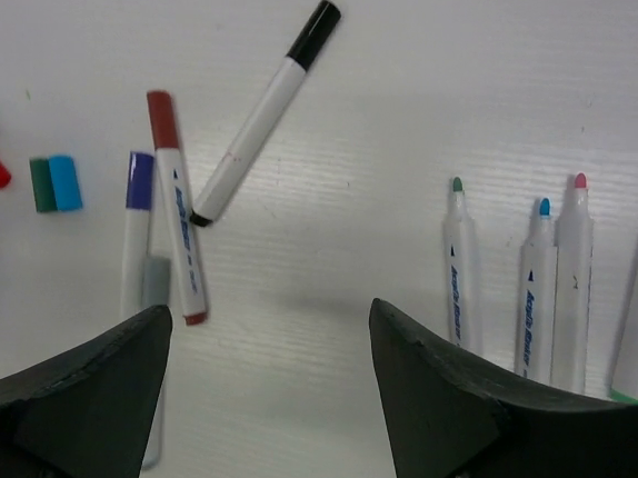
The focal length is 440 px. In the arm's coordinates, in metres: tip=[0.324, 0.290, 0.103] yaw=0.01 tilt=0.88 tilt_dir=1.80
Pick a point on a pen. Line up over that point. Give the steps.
Pen: pixel (538, 277)
Where the gripper would land: (311, 293)
Gap right in the picture: about 0.101 m
Gap up in the picture: about 0.008 m
Picture right, in the arm's axes = (cos(yaw), sin(yaw)) = (cos(0.01), sin(0.01)) = (1.000, 0.010)
Picture up, in the arm's axes = (-sin(yaw), cos(yaw)) = (-0.010, 1.000)
Move = gap right * picture right + gap up * picture up = 0.101 * (1.000, 0.010) + 0.008 * (-0.010, 1.000) = (0.101, 0.009) m
Goal = tip + move = (0.324, 0.290) + (0.101, 0.009) = (0.425, 0.299) m
Distance to move = sqrt(0.101^2 + 0.009^2) = 0.101 m
Lined up to begin with (within 0.02 m)? 0.101 >= 0.02, so no
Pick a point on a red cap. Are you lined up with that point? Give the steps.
Red cap: pixel (162, 116)
Where the gripper would land: (311, 293)
Gap right in the picture: about -0.073 m
Gap up in the picture: about 0.090 m
Picture right, in the arm's axes = (cos(yaw), sin(yaw)) = (cos(0.01), sin(0.01)) = (1.000, 0.010)
Picture up, in the arm's axes = (-sin(yaw), cos(yaw)) = (-0.010, 1.000)
Move = gap right * picture right + gap up * picture up = -0.073 * (1.000, 0.010) + 0.090 * (-0.010, 1.000) = (-0.074, 0.089) m
Goal = tip + move = (0.324, 0.290) + (-0.074, 0.089) = (0.250, 0.379) m
Distance to move = sqrt((-0.074)^2 + 0.089^2) = 0.116 m
Lined up (within 0.02 m)? 0.116 >= 0.02, so no
